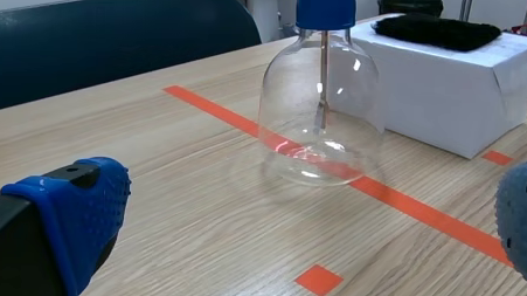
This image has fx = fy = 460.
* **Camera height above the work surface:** 7.1 in.
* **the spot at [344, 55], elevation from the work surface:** 3.7 in.
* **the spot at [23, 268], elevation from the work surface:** 5.0 in.
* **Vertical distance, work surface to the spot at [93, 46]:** 1.1 in.
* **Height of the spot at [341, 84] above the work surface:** 3.0 in.
